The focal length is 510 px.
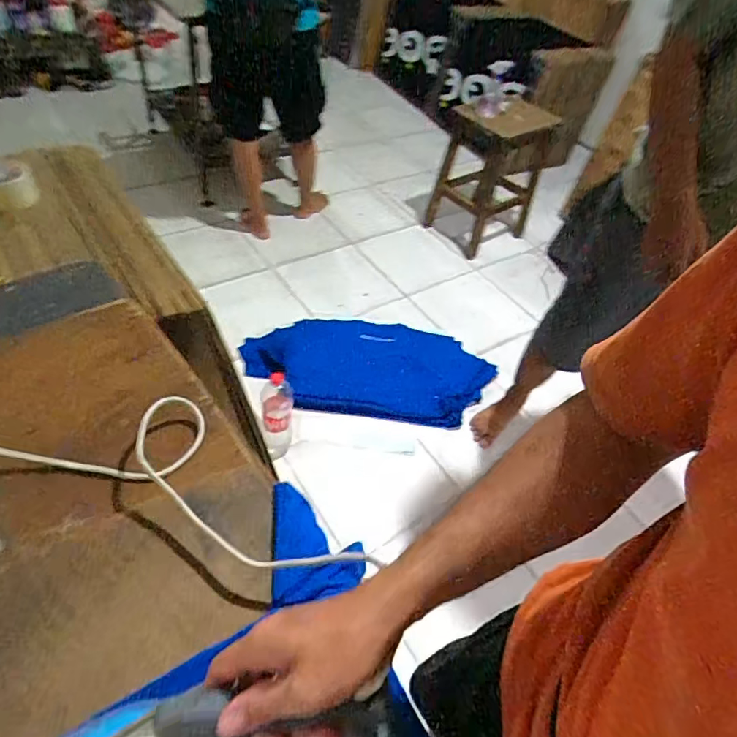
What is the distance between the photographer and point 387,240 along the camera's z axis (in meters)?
2.288

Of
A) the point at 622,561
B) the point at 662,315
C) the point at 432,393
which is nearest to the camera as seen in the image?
the point at 662,315

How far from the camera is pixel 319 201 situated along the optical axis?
8.228 ft

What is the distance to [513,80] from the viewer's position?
243.4 cm

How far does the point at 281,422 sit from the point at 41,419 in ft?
2.732

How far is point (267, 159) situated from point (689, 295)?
2154mm

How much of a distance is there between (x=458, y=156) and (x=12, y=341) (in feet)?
7.173

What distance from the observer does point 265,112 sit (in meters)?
2.558

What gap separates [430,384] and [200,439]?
48.77 inches

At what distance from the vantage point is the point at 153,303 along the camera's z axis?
78.1cm

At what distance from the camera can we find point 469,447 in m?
1.652

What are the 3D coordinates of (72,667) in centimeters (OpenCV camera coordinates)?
(-26.7, 27.1, 46.2)

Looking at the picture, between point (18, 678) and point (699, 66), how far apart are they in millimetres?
1197

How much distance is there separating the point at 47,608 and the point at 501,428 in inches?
55.66

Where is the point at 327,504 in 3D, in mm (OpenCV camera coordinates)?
(-123, 413, 1548)

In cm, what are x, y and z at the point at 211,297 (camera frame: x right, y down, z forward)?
(-58.2, -26.2, 189.8)

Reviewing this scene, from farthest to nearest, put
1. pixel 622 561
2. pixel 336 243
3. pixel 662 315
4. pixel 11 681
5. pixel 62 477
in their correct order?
1. pixel 336 243
2. pixel 62 477
3. pixel 11 681
4. pixel 622 561
5. pixel 662 315

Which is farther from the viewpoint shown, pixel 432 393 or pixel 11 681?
pixel 432 393

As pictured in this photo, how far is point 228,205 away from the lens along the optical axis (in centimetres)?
232.3

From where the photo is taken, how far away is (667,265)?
1026mm

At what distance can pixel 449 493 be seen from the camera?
5.161ft

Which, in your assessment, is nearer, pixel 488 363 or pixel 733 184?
pixel 733 184

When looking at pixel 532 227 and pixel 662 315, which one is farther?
pixel 532 227
